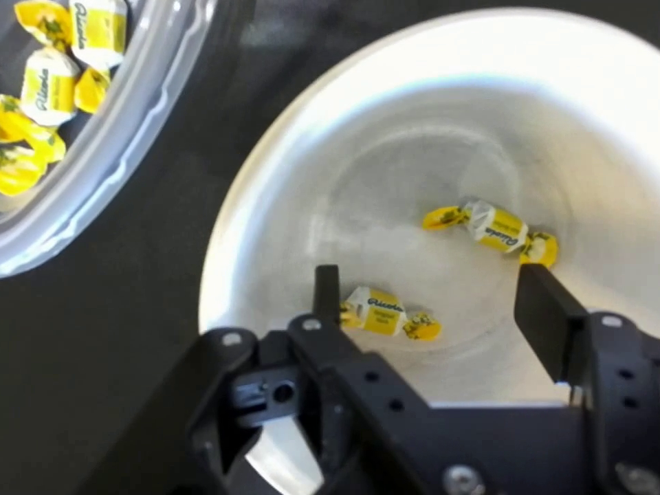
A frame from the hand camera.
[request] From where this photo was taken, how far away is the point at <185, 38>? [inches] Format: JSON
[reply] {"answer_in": 5.4}
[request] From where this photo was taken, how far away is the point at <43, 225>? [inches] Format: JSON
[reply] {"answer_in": 5.7}
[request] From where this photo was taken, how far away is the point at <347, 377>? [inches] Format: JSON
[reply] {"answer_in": 3.7}
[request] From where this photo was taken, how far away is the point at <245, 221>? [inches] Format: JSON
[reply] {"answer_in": 5.7}
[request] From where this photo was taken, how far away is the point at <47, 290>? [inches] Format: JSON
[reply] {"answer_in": 8.2}
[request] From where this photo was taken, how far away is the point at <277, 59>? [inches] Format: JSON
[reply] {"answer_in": 7.5}
